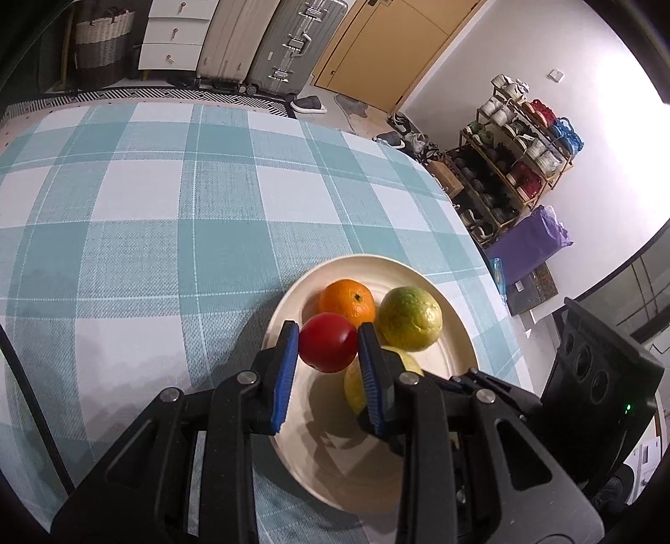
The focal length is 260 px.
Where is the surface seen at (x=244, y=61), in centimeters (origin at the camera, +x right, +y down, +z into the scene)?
(-44.9, -106.6, 101.0)

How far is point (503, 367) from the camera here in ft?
0.862

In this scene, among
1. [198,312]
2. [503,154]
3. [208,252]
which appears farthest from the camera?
[503,154]

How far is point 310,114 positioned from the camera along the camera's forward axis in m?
1.354

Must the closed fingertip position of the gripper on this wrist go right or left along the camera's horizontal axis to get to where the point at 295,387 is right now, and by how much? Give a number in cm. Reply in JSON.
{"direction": "left", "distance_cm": 2.0}

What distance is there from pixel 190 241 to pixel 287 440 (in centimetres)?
14.6

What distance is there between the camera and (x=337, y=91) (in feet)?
5.970

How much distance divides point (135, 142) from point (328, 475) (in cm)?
32.1

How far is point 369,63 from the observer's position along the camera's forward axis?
1.621m

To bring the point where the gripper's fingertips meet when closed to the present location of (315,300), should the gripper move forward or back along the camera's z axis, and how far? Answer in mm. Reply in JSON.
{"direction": "forward", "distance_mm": 45}

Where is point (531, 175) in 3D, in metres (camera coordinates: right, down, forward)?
(1.156, -0.494, 1.069)

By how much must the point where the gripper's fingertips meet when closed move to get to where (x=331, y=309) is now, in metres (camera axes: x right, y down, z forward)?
(0.002, -0.005, 0.029)

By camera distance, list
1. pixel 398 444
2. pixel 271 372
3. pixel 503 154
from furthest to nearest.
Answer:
pixel 503 154
pixel 398 444
pixel 271 372

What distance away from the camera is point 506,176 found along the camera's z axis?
3.969 ft

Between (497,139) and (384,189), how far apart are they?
158.4 centimetres

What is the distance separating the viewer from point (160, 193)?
0.564 feet

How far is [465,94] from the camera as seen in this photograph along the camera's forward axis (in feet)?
5.124

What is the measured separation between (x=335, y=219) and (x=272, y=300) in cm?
11.1

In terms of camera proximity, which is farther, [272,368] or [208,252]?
[208,252]

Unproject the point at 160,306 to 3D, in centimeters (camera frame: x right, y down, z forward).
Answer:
(-10.5, 2.8, 13.4)

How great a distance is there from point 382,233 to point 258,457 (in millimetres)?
239

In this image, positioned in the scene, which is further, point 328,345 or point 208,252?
point 208,252

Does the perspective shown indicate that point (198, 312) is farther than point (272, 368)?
Yes

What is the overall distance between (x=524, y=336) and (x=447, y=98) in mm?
1956

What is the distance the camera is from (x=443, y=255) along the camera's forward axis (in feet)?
1.034

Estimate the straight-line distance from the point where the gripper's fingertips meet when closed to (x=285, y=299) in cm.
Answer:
3.3

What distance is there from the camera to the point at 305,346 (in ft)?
0.406
